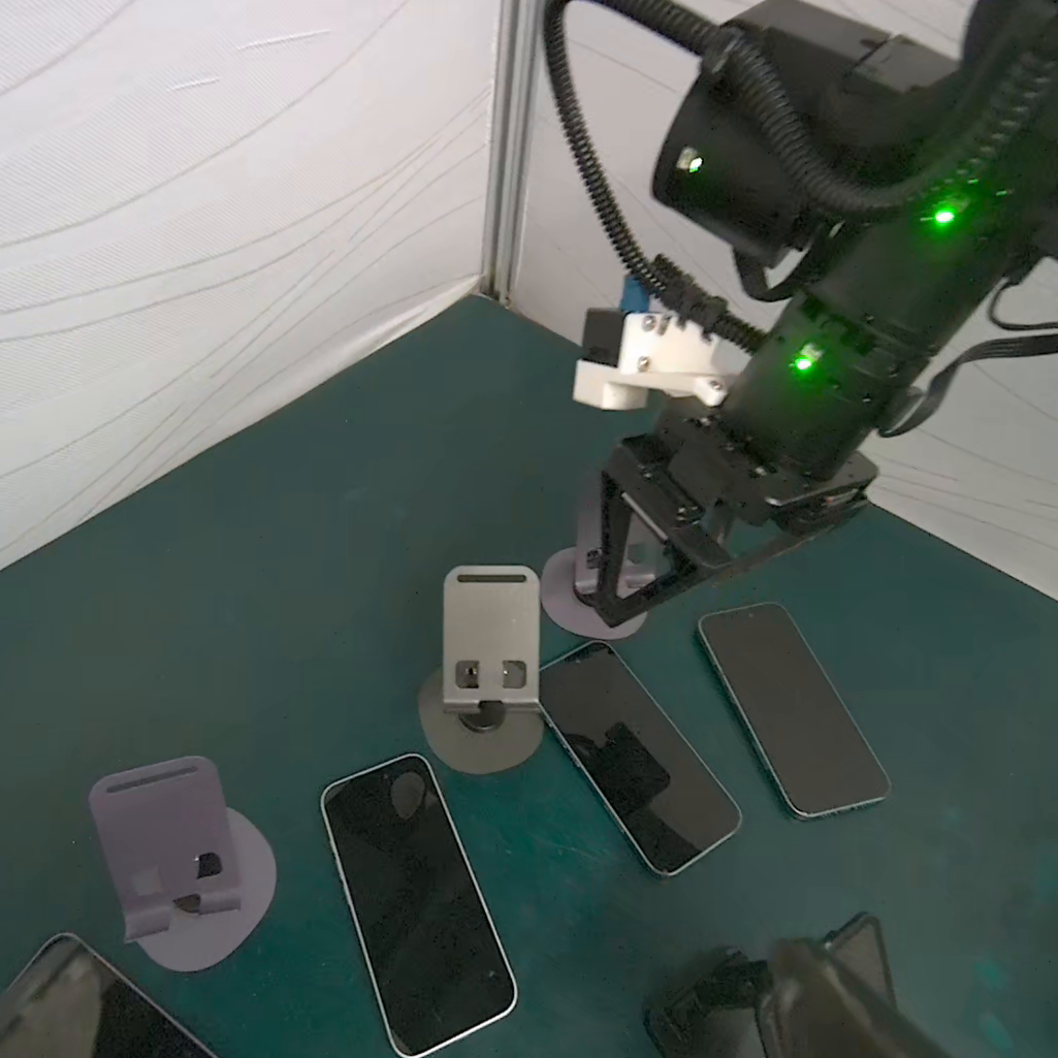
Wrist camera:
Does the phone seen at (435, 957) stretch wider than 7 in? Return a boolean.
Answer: false
